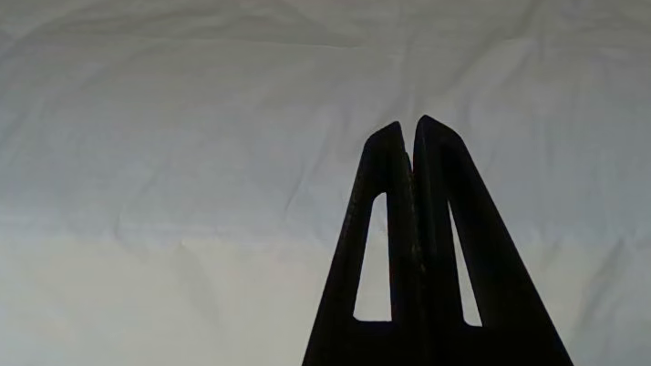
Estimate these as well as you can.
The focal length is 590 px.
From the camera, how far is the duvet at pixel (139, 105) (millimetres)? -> 406 mm from the camera.
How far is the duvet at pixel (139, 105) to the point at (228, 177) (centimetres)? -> approx 9.1 cm
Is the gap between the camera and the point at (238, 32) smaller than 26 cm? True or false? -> False.
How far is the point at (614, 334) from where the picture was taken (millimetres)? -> Looks like 343 mm.
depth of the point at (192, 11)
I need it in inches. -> It's about 18.9 in away.
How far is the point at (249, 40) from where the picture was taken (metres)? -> I'd estimate 0.446 m.
